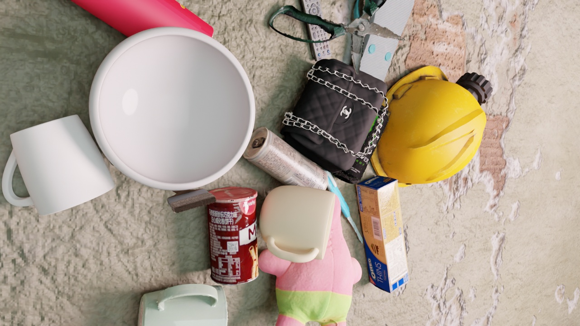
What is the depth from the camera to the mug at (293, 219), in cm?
58.9
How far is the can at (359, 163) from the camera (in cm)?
69.6
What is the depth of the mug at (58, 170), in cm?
45.1
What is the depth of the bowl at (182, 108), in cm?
47.5
